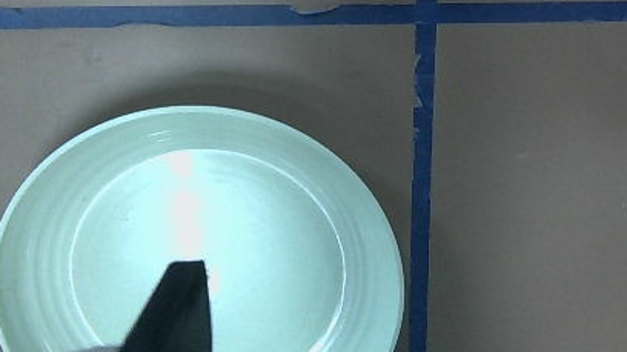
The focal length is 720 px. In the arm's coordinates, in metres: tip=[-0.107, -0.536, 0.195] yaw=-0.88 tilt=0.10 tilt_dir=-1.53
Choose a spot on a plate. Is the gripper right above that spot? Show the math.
Plate: at (231, 189)
Where the gripper would land: (371, 78)
Gap right in the image ≈ -0.070 m
Gap up in the image ≈ -0.053 m
Image right, in the arm's axes = (cos(yaw), sin(yaw)) = (cos(-0.88), sin(-0.88)) = (0.637, -0.771)
Image up, in the arm's axes = (-sin(yaw), cos(yaw)) = (0.771, 0.637)
Move = gap right * image right + gap up * image up = -0.070 * (0.637, -0.771) + (-0.053) * (0.771, 0.637) = (-0.085, 0.020) m
Goal = tip + move = (-0.107, -0.536) + (-0.085, 0.020) = (-0.192, -0.516) m
Length of the move = sqrt((-0.085)^2 + 0.020^2) = 0.087 m
Lined up (within 0.02 m)? 0.087 >= 0.02, so no
